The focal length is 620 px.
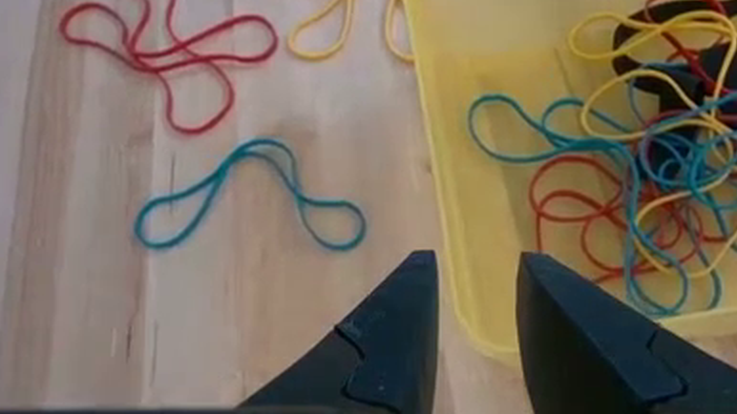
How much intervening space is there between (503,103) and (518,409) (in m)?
0.149

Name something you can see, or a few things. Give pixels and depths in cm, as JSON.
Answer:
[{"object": "bin", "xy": [690, 124], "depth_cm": 26.1}]

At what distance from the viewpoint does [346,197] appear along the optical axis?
308 millimetres

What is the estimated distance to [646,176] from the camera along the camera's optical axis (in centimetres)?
26.8

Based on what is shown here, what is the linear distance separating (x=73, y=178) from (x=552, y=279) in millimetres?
311

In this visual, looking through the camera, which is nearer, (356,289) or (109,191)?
(356,289)

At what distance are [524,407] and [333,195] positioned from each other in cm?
13.2

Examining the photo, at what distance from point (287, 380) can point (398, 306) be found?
0.022 m

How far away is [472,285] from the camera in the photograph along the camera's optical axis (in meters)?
0.278

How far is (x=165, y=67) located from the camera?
1.190 feet

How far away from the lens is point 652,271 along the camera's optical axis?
262 millimetres

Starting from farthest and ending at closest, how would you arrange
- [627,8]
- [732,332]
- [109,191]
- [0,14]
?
[0,14] → [109,191] → [627,8] → [732,332]

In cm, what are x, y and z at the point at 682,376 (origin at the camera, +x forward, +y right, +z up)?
(6.2, 3.3, -1.8)

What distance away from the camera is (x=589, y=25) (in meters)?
0.319

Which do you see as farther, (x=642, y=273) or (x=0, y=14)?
(x=0, y=14)

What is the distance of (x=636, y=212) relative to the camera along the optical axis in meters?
0.263

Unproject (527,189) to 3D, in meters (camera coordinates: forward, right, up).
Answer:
(0.291, 0.076, 0.008)

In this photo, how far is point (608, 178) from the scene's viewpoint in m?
0.283
